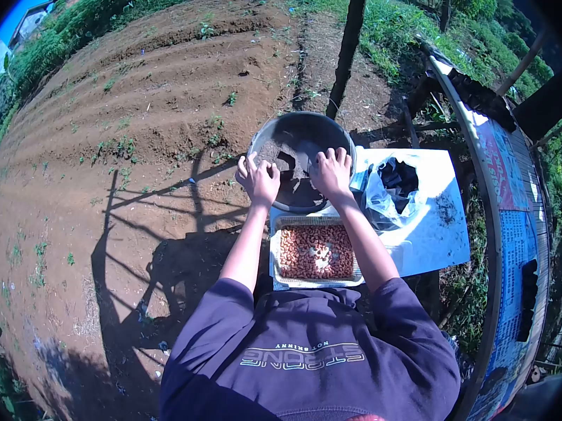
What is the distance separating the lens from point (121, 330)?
105.9cm

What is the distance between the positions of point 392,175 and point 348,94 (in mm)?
1281

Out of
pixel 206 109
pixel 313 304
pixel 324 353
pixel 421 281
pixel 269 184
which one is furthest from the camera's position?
pixel 206 109

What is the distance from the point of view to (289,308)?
15.63 inches

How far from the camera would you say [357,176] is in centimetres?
68.8

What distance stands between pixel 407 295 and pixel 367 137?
1.461 metres

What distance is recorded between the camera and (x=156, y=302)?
114.5cm

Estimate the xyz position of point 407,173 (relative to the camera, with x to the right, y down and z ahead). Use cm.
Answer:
(41.9, -12.3, 62.0)

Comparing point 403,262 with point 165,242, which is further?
point 165,242

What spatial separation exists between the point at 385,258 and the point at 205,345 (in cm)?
34.6

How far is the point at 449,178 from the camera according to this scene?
68.2cm

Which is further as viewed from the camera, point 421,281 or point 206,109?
point 206,109

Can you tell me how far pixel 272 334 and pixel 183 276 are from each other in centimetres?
108.1

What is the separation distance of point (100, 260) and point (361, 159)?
5.753 feet

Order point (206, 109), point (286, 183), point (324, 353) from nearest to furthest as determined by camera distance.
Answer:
point (324, 353) < point (286, 183) < point (206, 109)

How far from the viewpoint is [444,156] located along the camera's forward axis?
2.267 feet

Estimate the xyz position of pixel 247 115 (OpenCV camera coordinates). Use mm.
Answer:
(-245, -706, 1483)

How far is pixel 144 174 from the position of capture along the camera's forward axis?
1490 millimetres

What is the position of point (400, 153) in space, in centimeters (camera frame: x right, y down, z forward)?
(39.7, -19.1, 62.2)

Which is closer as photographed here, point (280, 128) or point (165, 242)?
point (280, 128)

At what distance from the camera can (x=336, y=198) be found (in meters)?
0.451

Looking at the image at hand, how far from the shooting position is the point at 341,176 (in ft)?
1.542

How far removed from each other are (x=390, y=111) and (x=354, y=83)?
1.348ft
